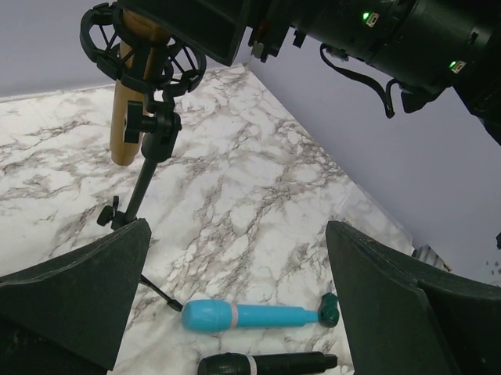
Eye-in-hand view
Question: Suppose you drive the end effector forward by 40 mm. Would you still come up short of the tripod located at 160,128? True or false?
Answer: true

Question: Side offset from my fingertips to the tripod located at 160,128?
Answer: left 5.8 cm

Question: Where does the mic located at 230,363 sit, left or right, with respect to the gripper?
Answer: left

